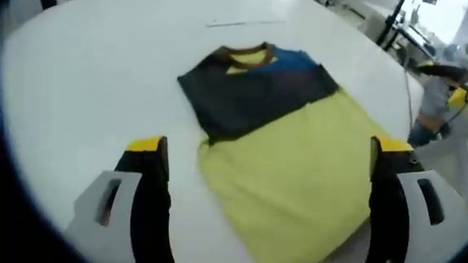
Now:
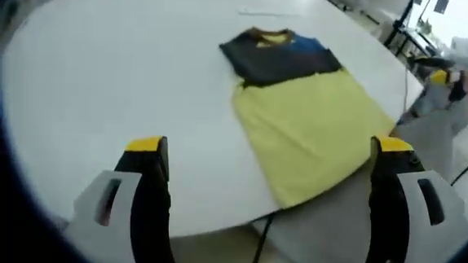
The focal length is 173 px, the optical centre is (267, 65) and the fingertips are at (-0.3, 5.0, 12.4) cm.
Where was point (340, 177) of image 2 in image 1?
[342, 237]
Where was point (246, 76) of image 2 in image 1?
[212, 126]
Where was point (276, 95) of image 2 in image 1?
[255, 146]
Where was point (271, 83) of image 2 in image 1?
[246, 131]
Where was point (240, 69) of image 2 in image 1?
[205, 116]
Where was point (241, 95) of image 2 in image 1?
[208, 156]
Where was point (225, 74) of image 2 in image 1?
[186, 123]
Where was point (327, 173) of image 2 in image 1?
[326, 238]
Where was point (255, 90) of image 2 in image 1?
[225, 146]
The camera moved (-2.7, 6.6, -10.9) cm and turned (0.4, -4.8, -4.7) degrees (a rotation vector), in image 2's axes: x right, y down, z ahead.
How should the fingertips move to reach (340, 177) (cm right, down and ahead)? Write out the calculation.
Same point in image 1: (342, 237)
Lens distortion: too large to triangulate
Depth ≈ 23.9 cm
Right of the camera ≈ 12.8 cm
Down from the camera ≈ 19.7 cm
From the fingertips = (right, down, depth) − fingertips = (12.8, 19.7, 23.9) − (-0.3, 5.0, 12.4) = (13.1, 14.7, 11.5) cm
Between the fingers? no
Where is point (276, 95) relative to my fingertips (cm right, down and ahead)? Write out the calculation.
Same point in image 1: (255, 146)
Lens distortion: too large to triangulate
Depth ≈ 35.1 cm
Right of the camera = (x − centre x) × depth ÷ focal length = (276 − 267) × 35.1 ÷ 173 = 1.8 cm
Down from the camera = (y − centre y) × depth ÷ focal length = (95 − 65) × 35.1 ÷ 173 = 6.1 cm
From the fingertips = (right, down, depth) − fingertips = (1.8, 6.1, 35.1) − (-0.3, 5.0, 12.4) = (2.1, 1.1, 22.7) cm
Between the fingers? no
